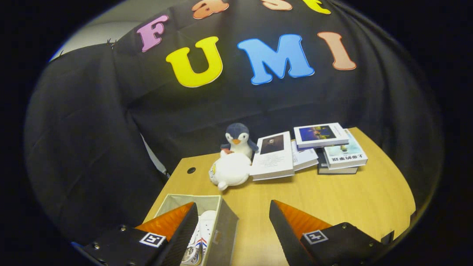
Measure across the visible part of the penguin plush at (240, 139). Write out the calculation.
True size ≈ 14.5 cm
Edges: (225, 134), (255, 144)
Size in the image = √((255 − 225)² + (144 − 134)²) = 32 px
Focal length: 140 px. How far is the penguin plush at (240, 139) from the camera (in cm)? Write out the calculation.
Depth = focal length × true size / size in the image = 140 × 14.5 / 32 = 63.4 cm
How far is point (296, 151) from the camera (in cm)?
56.4
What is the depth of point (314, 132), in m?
0.579
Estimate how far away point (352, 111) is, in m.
0.631
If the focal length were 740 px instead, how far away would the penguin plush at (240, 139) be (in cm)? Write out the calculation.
Depth = focal length × true size / size in the image = 740 × 14.5 / 32 = 335.3 cm
